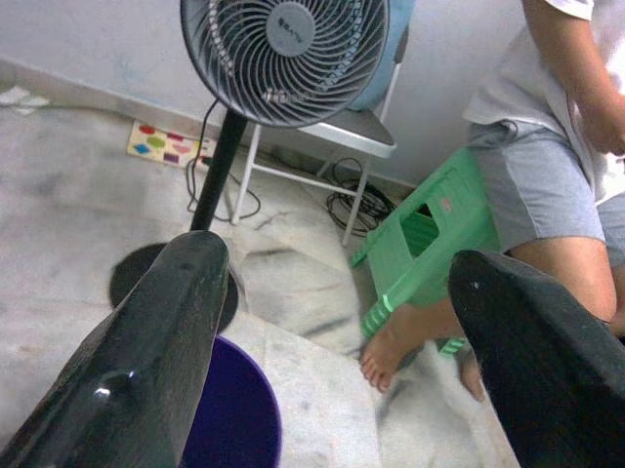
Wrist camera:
how far away is the surface at (397,374) from the camera in this shot 104.3 cm
The surface at (299,98) and the surface at (542,378): which of them is farther from the lens? the surface at (299,98)
Tell me the distance from the camera to the surface at (350,253). 130.7 cm
Give me the depth of the surface at (264,292). 104.3 cm
Check which of the surface at (262,251) and the surface at (289,356) is farther from the camera. the surface at (262,251)
